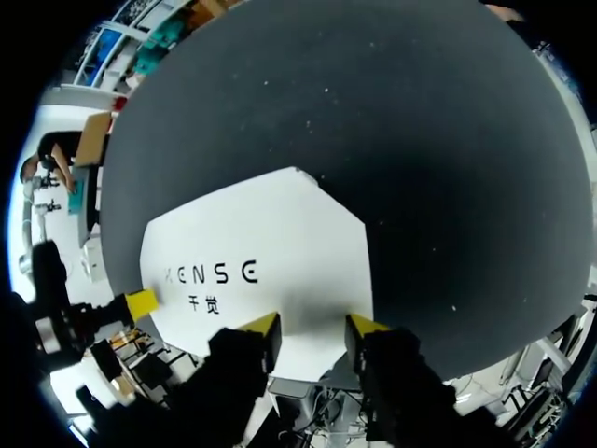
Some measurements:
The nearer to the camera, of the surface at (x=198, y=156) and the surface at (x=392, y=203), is the surface at (x=392, y=203).
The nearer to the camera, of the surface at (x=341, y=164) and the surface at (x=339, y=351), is the surface at (x=339, y=351).
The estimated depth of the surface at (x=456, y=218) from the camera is 12 cm.
